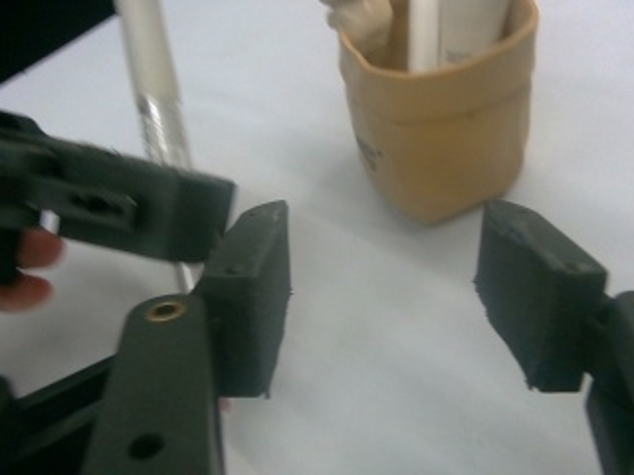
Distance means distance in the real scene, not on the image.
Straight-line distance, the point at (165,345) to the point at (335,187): 6.5 inches.
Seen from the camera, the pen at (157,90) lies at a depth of 4.8 inches.
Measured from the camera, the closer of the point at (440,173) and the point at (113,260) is the point at (440,173).
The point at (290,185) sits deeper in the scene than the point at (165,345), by 6.6 inches.
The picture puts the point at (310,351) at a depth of 6.7 inches.
